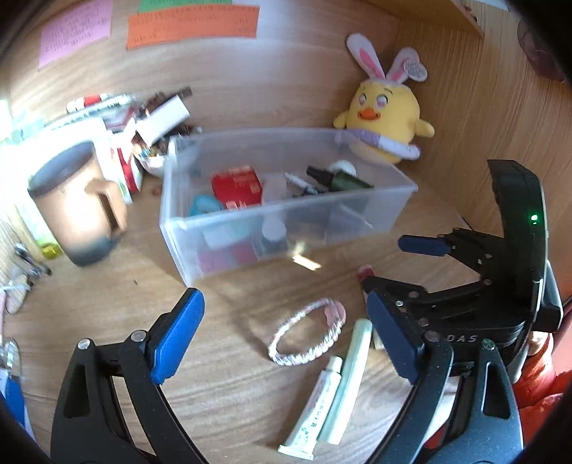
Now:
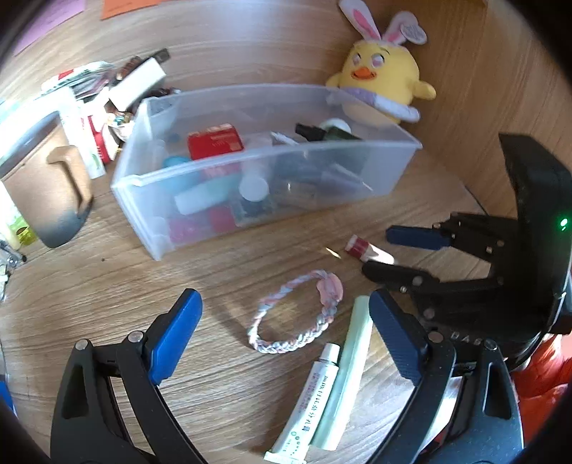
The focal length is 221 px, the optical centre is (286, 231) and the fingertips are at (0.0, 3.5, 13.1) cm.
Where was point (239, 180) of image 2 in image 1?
[263, 225]
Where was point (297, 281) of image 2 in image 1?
[308, 307]
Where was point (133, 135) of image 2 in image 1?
[168, 176]
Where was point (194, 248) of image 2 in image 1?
[221, 277]
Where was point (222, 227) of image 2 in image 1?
[245, 260]
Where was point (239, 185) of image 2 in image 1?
[263, 228]
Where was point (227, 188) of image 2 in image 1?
[251, 229]
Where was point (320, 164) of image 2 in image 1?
[329, 207]
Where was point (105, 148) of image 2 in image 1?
[133, 179]
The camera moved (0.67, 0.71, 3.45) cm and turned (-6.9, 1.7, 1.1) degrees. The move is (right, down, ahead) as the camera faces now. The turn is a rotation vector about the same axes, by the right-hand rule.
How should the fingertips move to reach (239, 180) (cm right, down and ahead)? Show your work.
In image 1: (263, 225)
Lens distortion: small
With the camera's turn undone = (263, 225) rotated by (6.9, -1.7, -1.1) degrees = (256, 199)
Disparity in y = 199 - 180 = 19 px
Pixels from centre = 199 - 231 = -32 px
Depth = (focal length × move down - pixels from centre × move ahead) / disparity = (221 × 0.71 - (-32) × 3.45) / 19 = (156.91 - (-110.4)) / 19 = 267.31 / 19 = 14.1 cm
Right of the camera ≈ -3.1 cm
Down from the camera ≈ -3.4 cm
From the fingertips = (right, down, depth) - fingertips = (-3.1, -3.4, 14.1) - (0.0, 3.5, 13.1) = (-3.1, -6.9, 1.0) cm
Is that point where the fingertips would close? no
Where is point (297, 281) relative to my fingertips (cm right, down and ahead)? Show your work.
In image 1: (308, 307)
Lens distortion: small
With the camera's turn undone = (308, 307) rotated by (6.9, -1.7, -1.1) degrees = (302, 278)
Disparity in x = 302 - 297 = 5 px, too small to triangulate
Estimated depth ≈ 14.0 cm
Right of the camera = (x - centre x) × depth / focal length = (297 - 286) × 14.0 / 221 = 0.7 cm
Down from the camera = (y - centre y) × depth / focal length = (281 - 231) × 14.0 / 221 = 3.2 cm
From the fingertips = (right, down, depth) - fingertips = (0.7, 3.2, 14.0) - (0.0, 3.5, 13.1) = (0.7, -0.3, 0.9) cm
Is that point where the fingertips would close? maybe
